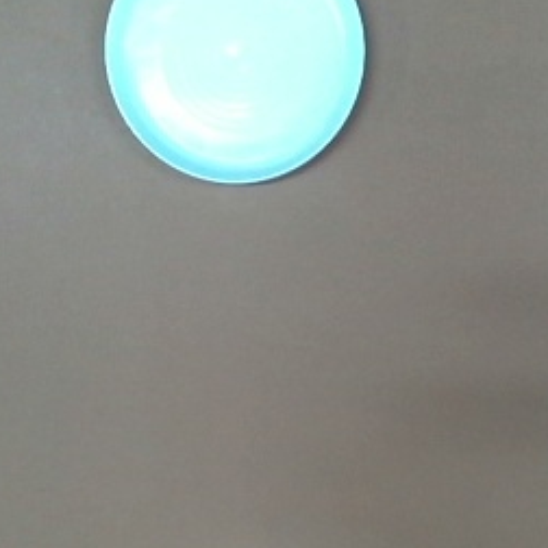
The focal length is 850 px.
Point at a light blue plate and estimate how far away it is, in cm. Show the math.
Position in the image: (233, 25)
Edges: (105, 48), (364, 48)
Size in the image = 364 - 105 = 259 px
Physical size ≈ 18.5 cm
Depth = focal length · physical size / size in the image = 850 · 18.5 / 259 = 60.7 cm
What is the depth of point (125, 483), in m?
0.666
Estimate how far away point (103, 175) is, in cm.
63.2
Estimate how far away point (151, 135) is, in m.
0.612
